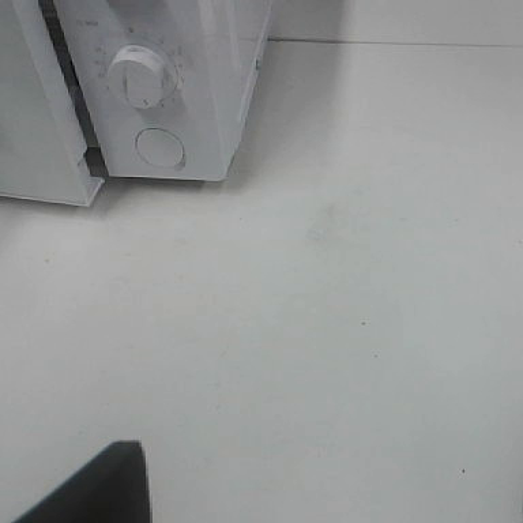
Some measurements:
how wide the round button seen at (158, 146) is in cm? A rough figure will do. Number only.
3
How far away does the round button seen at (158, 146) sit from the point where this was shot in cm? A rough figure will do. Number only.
49
